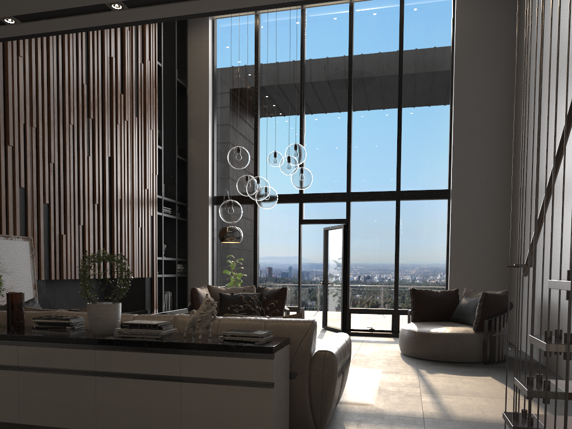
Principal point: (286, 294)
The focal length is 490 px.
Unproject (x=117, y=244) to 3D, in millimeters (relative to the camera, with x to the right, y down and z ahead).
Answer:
(-2311, -682, 6709)

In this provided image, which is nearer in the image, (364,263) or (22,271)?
(22,271)

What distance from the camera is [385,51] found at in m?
8.47

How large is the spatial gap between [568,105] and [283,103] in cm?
502

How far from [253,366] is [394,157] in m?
6.69

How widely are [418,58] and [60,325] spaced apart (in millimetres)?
7612

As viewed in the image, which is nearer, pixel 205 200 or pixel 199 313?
pixel 199 313

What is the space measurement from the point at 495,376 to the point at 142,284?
5074 millimetres

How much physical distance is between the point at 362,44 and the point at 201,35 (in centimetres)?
295

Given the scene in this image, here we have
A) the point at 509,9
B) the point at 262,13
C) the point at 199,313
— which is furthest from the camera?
the point at 262,13

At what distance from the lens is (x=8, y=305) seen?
335 centimetres

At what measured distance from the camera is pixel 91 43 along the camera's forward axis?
6.05 m

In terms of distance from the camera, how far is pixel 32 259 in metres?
5.11

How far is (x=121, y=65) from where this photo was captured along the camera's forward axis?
6.72 m

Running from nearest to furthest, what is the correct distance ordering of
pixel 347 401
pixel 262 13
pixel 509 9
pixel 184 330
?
pixel 184 330 < pixel 347 401 < pixel 509 9 < pixel 262 13

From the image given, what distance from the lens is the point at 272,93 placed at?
8.97 meters

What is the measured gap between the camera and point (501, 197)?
25.8 feet

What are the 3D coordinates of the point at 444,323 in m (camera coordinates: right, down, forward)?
(2.22, 0.41, 6.82)

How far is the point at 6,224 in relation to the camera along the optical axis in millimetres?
4843

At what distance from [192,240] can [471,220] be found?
16.2 ft

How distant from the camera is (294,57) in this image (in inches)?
348

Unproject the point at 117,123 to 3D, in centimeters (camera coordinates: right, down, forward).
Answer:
(-228, -231, 663)

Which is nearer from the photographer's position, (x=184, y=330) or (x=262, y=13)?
(x=184, y=330)
